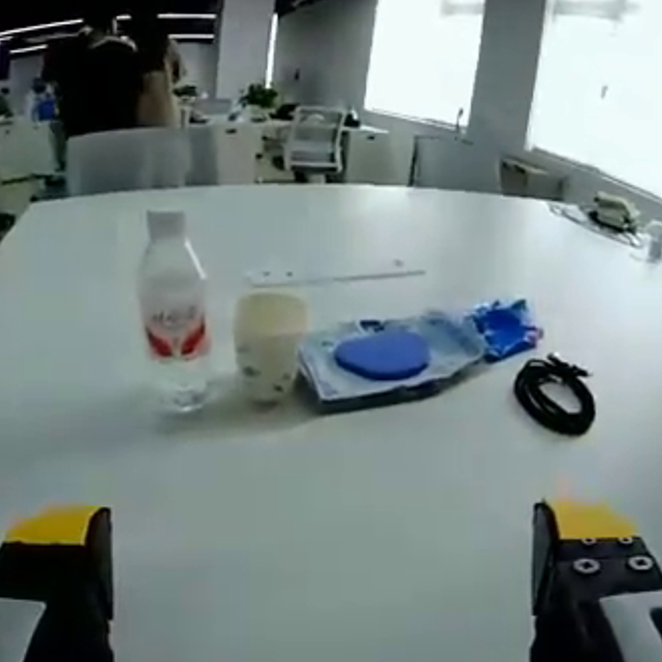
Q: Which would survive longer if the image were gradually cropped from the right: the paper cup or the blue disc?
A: the paper cup
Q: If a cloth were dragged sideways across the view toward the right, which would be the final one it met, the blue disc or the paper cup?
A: the blue disc
